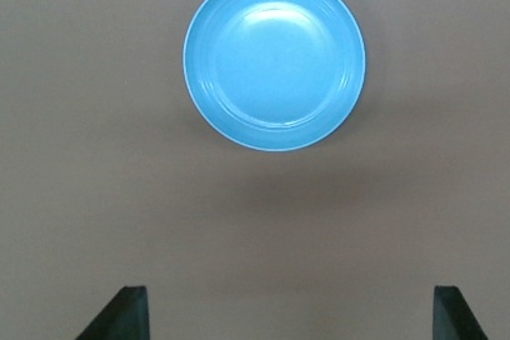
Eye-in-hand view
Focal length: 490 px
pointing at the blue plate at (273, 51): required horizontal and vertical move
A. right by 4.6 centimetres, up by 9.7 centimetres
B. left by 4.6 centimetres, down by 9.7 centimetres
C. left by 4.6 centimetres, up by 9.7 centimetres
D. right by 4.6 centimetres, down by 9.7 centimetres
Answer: C
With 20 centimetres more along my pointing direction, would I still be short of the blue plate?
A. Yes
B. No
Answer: A
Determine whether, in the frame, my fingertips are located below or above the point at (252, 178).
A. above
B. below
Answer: B
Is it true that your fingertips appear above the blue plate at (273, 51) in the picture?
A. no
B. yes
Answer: A
